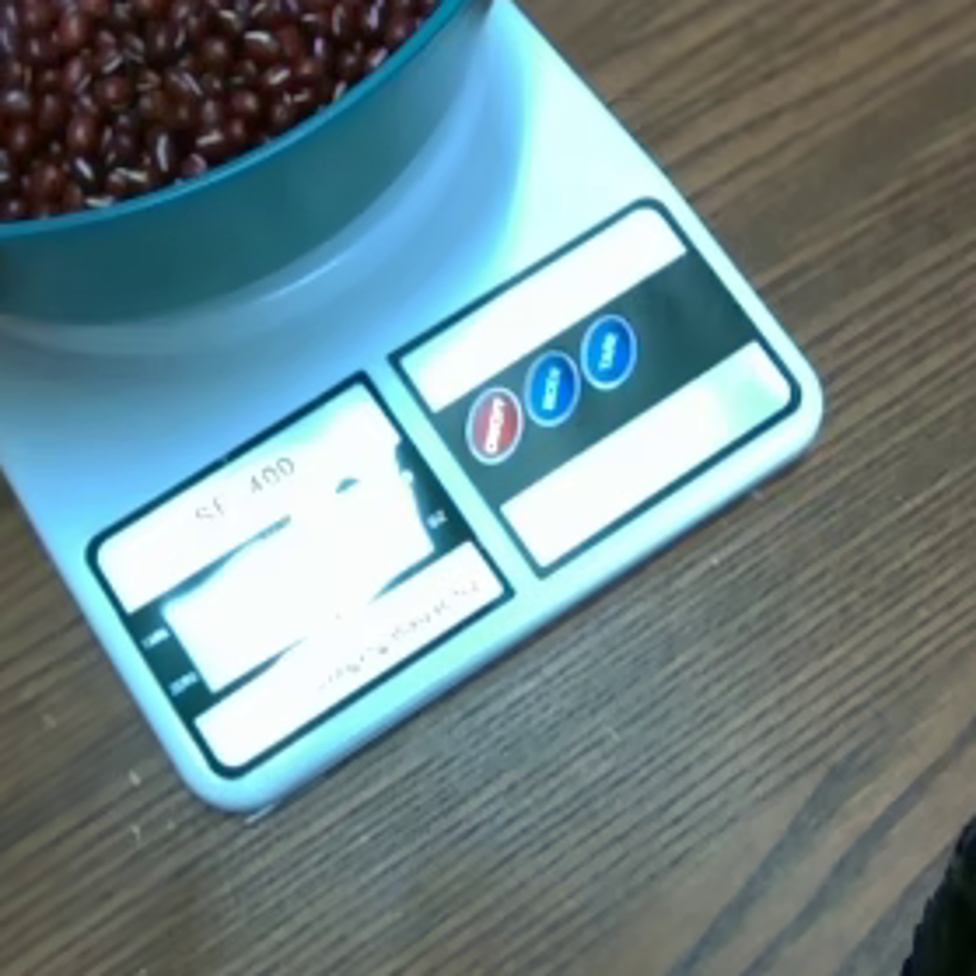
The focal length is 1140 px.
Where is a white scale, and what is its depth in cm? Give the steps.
Position in the image: (348, 467)
Edges: (60, 566), (678, 196)
Span in the image = sqrt((678 - 60)**2 + (566 - 196)**2) = 720 px
Physical span ~ 15.1 cm
Distance = focal length * physical span / span in the image = 1140 * 15.1 / 720 = 23.9 cm
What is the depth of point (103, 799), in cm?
23.3
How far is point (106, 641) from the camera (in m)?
0.225
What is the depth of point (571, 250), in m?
0.241
